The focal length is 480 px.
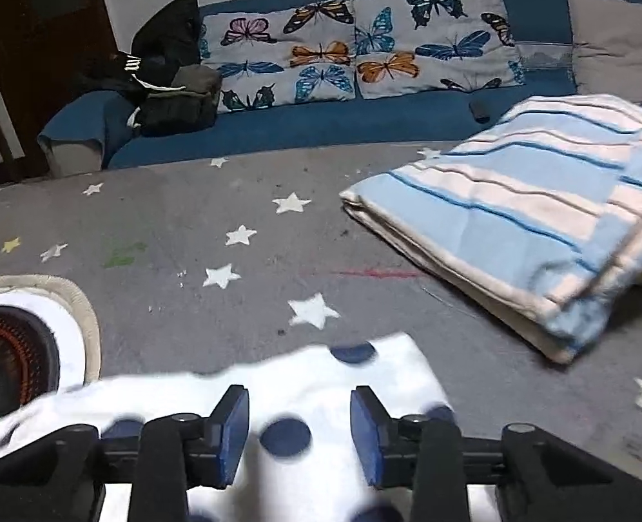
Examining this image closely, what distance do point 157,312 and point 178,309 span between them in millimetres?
14

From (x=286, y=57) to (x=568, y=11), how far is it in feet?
3.557

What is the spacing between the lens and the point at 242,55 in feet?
5.355

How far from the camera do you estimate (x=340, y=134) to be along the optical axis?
1288 millimetres

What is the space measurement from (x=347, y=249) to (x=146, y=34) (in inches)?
71.18

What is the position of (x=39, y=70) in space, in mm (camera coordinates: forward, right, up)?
(2163, -1533, 1072)

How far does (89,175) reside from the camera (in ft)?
1.606

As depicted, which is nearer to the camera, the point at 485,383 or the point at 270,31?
the point at 485,383

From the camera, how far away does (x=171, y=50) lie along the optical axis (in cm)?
163.0

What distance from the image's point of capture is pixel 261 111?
1527 mm

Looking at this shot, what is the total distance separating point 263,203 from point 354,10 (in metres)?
1.463

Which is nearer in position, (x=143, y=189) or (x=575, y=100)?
(x=575, y=100)

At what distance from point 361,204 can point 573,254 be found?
155mm

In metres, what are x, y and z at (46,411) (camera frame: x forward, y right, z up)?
(0.172, -0.116, -0.063)

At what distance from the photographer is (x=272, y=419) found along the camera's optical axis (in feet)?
0.579

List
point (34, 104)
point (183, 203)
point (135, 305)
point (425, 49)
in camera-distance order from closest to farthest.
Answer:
1. point (135, 305)
2. point (183, 203)
3. point (425, 49)
4. point (34, 104)

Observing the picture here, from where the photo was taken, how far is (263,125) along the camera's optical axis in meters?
1.419

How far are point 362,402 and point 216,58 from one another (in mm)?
1780

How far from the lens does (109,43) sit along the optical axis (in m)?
1.947

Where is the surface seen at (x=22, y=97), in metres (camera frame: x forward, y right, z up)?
(2.227, -1.681, 0.952)

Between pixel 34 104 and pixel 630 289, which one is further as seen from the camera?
pixel 34 104

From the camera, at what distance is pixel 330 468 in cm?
16.0

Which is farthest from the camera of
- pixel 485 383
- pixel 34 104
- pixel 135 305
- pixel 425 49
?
pixel 34 104
